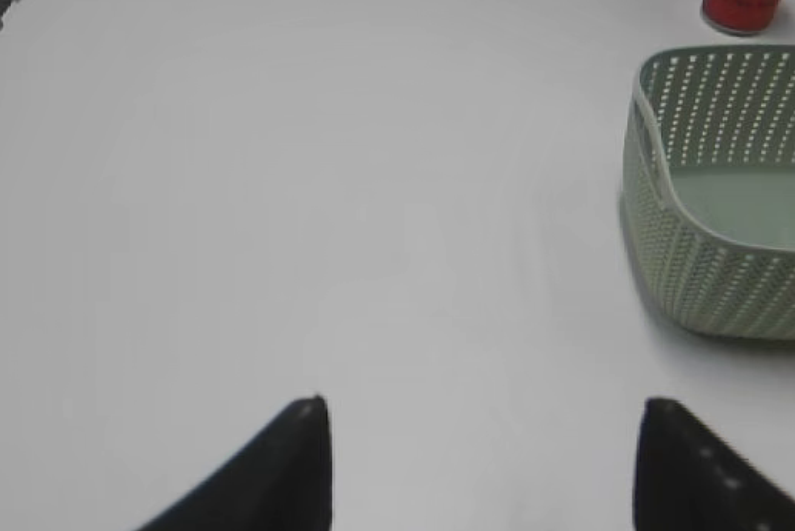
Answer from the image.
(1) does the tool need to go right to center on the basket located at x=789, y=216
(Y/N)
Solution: Y
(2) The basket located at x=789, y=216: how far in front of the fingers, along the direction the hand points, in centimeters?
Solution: 34.3 centimeters
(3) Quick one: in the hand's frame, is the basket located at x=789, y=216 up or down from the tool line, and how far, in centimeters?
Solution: 6.7 centimeters down
